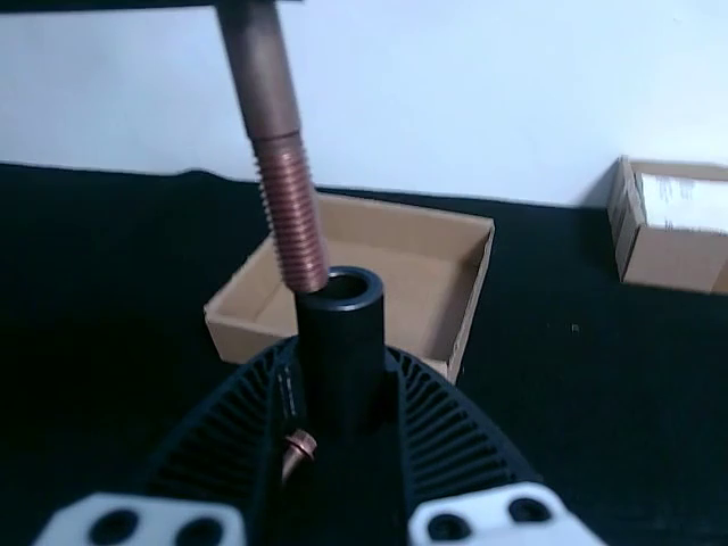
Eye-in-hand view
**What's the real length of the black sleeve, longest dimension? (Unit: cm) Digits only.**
3.9

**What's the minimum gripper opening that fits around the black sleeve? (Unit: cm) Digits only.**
1.9

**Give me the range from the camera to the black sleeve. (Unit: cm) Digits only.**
10.8

